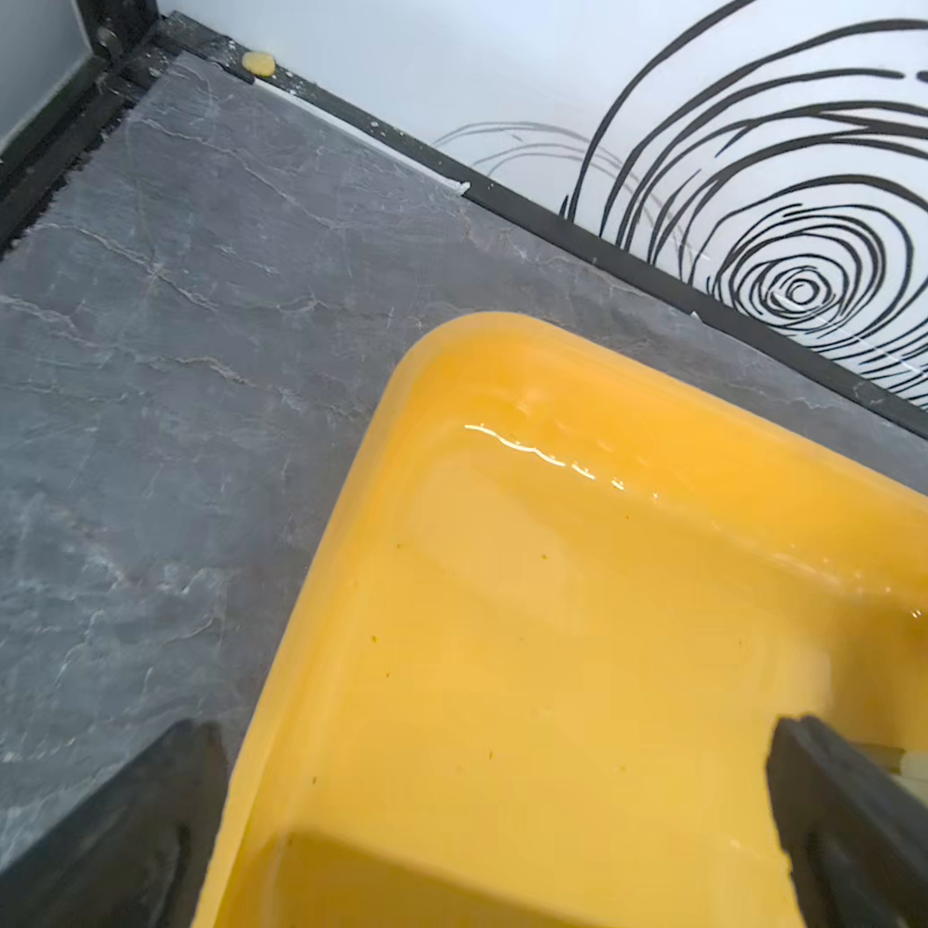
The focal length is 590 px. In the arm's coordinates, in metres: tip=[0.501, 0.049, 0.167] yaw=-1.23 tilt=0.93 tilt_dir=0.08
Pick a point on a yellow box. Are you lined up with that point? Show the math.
Yellow box: pixel (607, 577)
Going straight down, the gripper lands at: (366, 710)
Gap right in the image ≈ 0.109 m
Gap up in the image ≈ 0.053 m
Image right, in the arm's axes = (cos(yaw), sin(yaw)) = (cos(-1.23), sin(-1.23)) = (0.334, -0.942)
Image up, in the arm's axes = (-sin(yaw), cos(yaw)) = (0.942, 0.334)
Move = gap right × image right + gap up × image up = 0.109 × (0.334, -0.942) + 0.053 × (0.942, 0.334) = (0.086, -0.085) m
Target = tip + move = (0.501, 0.049) + (0.086, -0.085) = (0.587, -0.036) m
Distance to move = √(0.086² + (-0.085)²) = 0.121 m
Lined up (within 0.02 m)? 0.121 ≥ 0.02, so no
